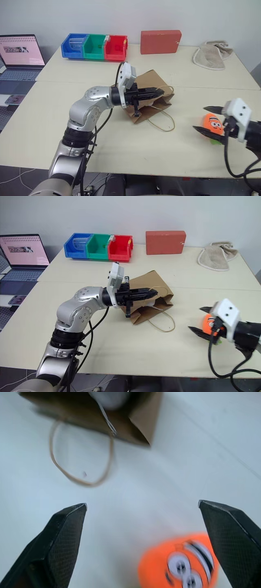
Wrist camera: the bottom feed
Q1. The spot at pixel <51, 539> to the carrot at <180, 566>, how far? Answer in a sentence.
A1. The spot at pixel <51, 539> and the carrot at <180, 566> are 12.7cm apart.

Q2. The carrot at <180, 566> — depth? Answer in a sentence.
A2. The distance from the camera to the carrot at <180, 566> is 15.1cm.

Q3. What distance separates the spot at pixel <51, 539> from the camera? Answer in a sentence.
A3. From the viewpoint of this photo, the spot at pixel <51, 539> is 6.2cm away.

